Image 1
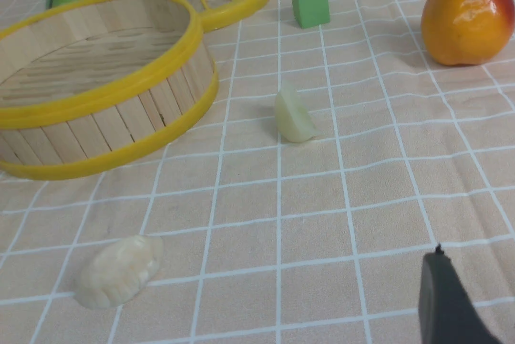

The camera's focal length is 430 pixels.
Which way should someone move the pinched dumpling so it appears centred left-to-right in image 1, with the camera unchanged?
right
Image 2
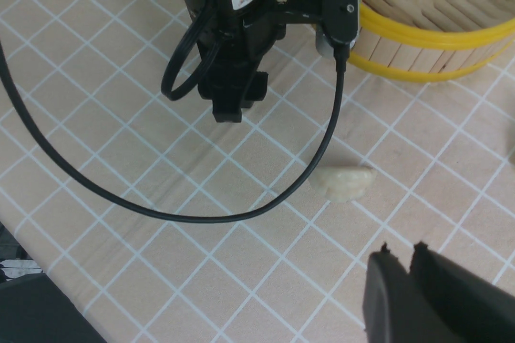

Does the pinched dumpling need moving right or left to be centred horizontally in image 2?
left
